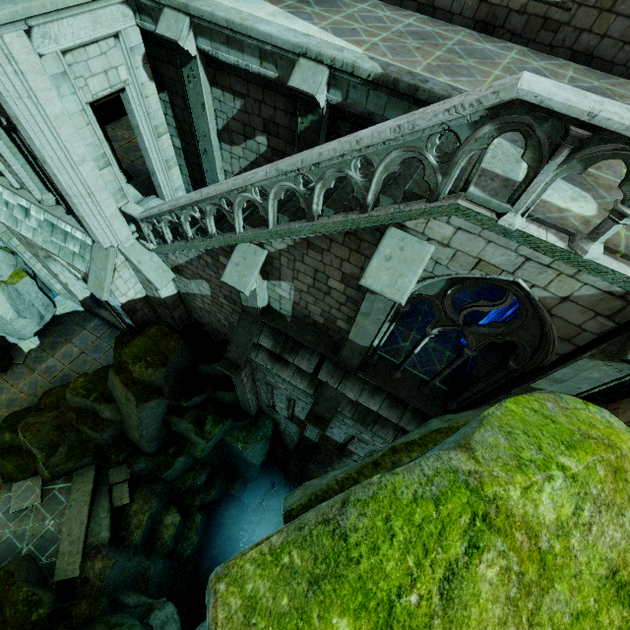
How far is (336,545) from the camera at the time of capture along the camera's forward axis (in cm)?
230

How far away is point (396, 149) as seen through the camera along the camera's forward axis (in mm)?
3984

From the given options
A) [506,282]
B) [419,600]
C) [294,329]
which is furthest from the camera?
[294,329]

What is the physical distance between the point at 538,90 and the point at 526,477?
3419mm

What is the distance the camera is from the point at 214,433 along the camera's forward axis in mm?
13219

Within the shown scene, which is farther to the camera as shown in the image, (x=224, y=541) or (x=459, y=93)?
(x=224, y=541)

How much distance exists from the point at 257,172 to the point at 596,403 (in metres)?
10.9

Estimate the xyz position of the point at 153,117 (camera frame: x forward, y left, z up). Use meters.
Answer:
(8.70, 4.47, 5.45)

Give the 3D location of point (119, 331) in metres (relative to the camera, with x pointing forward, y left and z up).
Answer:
(16.28, 10.10, -0.84)

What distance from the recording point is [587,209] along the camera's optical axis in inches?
161

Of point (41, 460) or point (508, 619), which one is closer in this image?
point (508, 619)

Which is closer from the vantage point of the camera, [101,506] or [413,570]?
[413,570]

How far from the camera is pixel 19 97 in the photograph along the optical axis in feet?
20.2

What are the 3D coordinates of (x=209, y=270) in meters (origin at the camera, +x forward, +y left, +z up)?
(9.43, 3.17, 1.34)

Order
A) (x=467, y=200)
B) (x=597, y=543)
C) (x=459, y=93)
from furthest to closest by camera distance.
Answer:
1. (x=459, y=93)
2. (x=467, y=200)
3. (x=597, y=543)

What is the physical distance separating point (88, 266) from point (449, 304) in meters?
11.1

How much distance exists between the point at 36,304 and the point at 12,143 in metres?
8.57

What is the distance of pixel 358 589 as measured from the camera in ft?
6.89

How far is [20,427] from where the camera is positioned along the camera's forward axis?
38.0ft

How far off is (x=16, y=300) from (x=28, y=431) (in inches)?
224

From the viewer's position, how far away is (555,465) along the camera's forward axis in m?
2.74

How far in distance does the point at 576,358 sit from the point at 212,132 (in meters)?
9.50

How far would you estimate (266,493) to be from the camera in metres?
19.6
